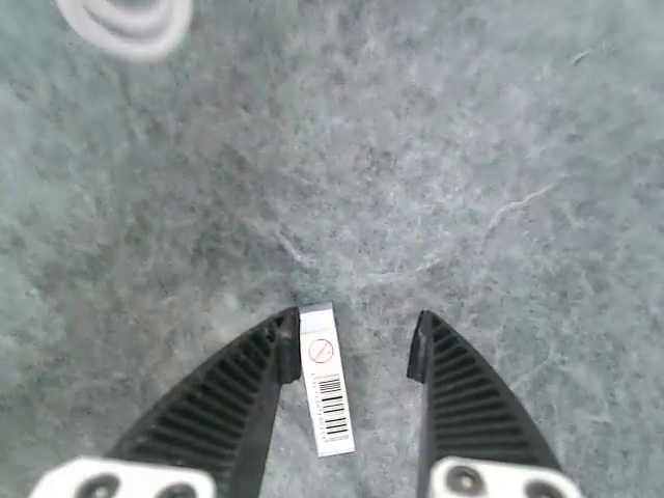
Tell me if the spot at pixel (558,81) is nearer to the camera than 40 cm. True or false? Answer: True.
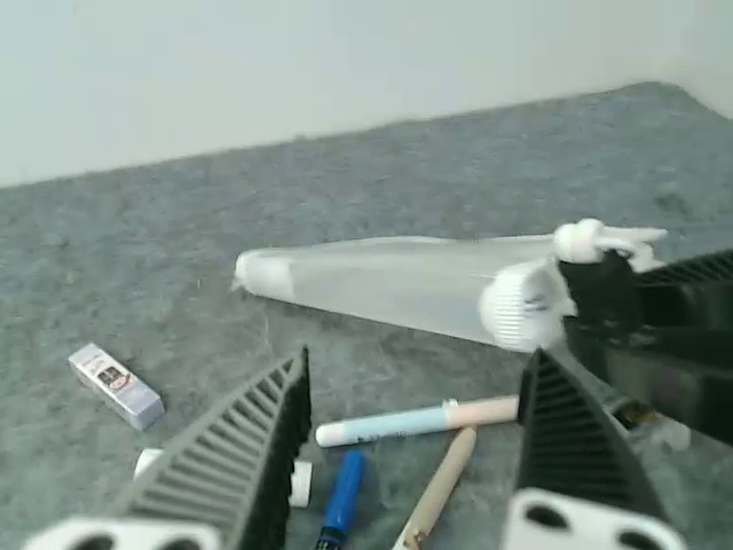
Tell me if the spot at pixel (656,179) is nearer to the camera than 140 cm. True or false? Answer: True.
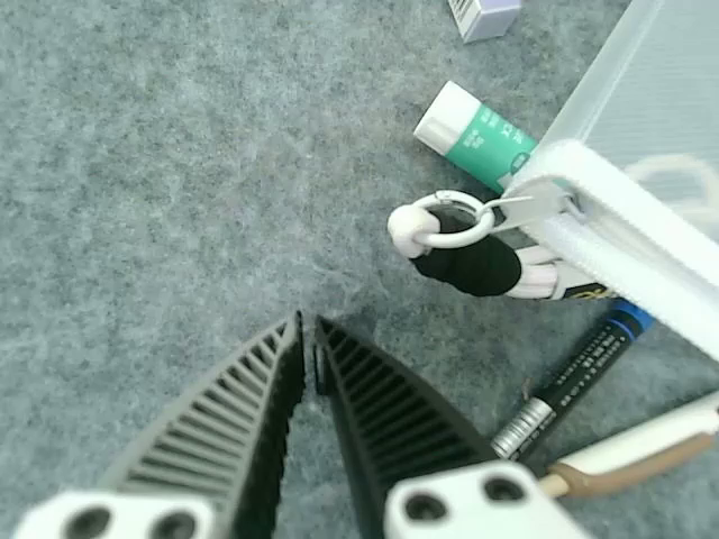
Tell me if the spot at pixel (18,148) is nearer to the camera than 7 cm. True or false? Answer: False.
